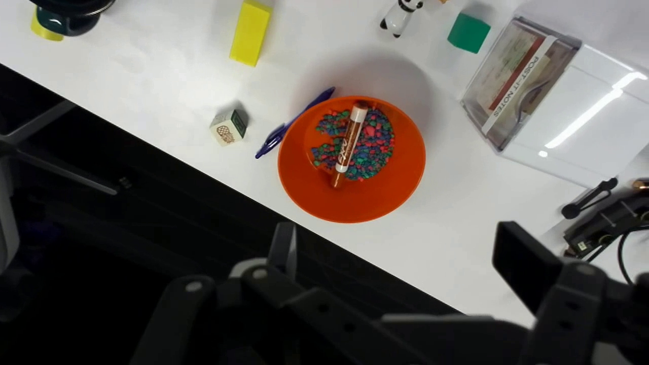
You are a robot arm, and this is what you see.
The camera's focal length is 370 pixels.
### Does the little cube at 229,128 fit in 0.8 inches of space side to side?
nope

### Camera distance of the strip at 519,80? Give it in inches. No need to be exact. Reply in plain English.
Depth: 14 inches.

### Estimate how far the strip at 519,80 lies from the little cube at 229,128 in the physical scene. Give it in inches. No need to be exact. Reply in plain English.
Around 12 inches, point to point.

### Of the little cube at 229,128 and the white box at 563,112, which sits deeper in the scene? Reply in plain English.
The little cube.

